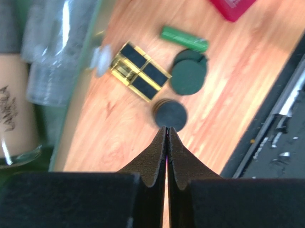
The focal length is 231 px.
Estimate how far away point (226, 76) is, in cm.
35.2
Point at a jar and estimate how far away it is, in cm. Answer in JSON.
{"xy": [170, 115], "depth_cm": 31.0}
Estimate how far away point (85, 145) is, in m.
0.323
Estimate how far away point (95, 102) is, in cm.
31.9
